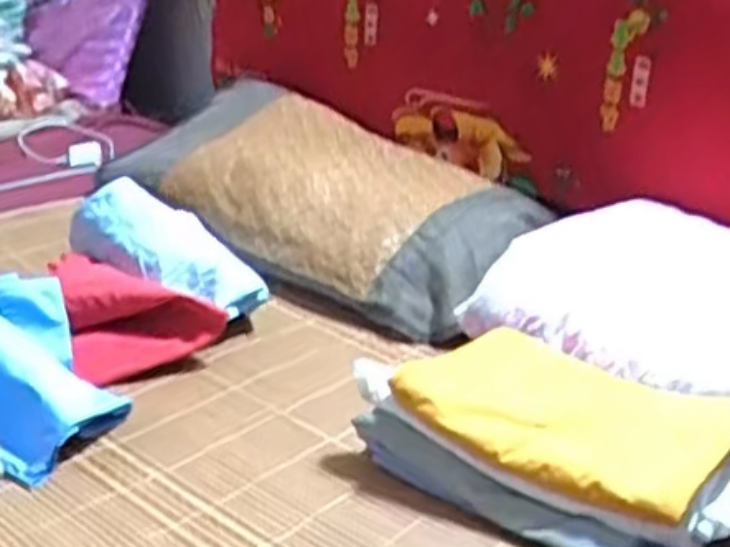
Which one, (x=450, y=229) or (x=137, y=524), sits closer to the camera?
(x=137, y=524)

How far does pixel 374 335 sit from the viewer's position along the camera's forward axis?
1.084 m

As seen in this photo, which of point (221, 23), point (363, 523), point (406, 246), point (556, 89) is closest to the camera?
point (363, 523)

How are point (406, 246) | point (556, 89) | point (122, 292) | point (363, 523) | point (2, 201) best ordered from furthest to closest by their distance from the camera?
point (2, 201) → point (556, 89) → point (406, 246) → point (122, 292) → point (363, 523)

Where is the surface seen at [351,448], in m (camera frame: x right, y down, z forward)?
(-0.012, 0.156, 0.863)

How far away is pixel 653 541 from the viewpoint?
672 millimetres

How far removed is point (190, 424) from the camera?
904 millimetres

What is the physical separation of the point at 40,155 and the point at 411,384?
958 mm

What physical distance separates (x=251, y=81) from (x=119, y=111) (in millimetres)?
355

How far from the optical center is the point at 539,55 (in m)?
1.271

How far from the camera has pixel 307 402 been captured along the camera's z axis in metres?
0.936

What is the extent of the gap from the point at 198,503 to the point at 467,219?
1.717ft

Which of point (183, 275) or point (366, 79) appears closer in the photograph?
point (183, 275)

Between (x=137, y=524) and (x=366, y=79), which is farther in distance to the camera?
(x=366, y=79)

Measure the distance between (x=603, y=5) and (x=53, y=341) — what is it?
0.744 m

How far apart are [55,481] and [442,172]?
0.714 metres

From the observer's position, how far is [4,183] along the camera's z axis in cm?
146.0

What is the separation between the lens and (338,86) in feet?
4.944

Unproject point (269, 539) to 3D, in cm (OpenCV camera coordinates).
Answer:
(-7.3, 20.4, 74.7)

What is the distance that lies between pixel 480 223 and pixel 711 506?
0.524 meters

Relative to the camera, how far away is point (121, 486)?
31.81 inches

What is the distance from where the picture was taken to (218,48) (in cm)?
173.2

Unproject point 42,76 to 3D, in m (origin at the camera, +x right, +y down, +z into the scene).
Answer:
(-0.596, -0.364, 1.818)
